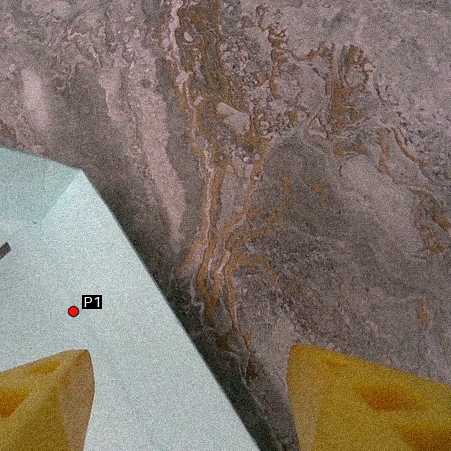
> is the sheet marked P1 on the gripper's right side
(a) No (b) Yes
(a) No
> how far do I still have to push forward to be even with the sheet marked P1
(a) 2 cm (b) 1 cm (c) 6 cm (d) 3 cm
(c) 6 cm
